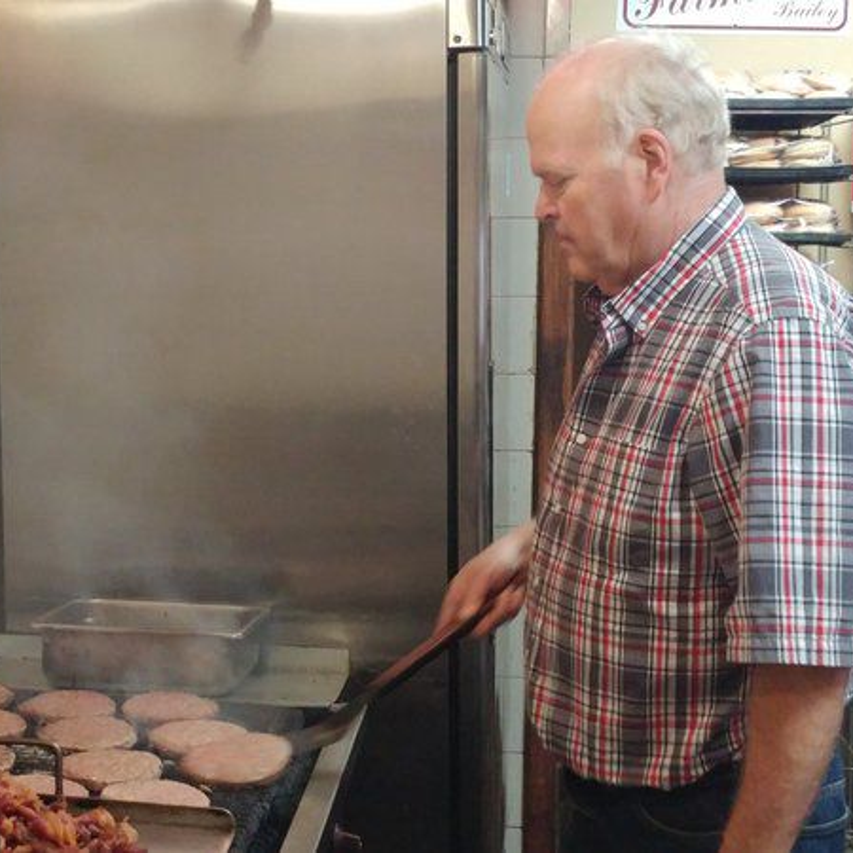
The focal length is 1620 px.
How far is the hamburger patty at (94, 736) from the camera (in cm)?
250.2
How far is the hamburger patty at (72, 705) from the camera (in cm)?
260.4
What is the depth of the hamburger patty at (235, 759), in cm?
235.2
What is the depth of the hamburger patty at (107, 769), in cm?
237.1
